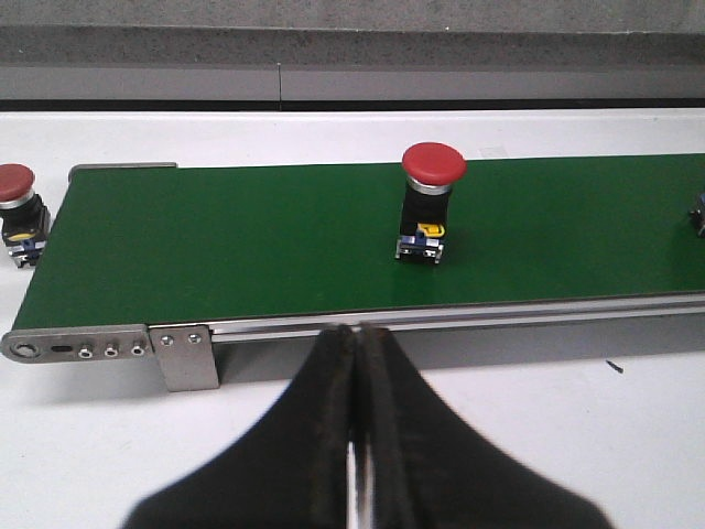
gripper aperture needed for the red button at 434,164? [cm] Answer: 3.8 centimeters
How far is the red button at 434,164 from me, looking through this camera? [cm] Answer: 32.1 centimeters
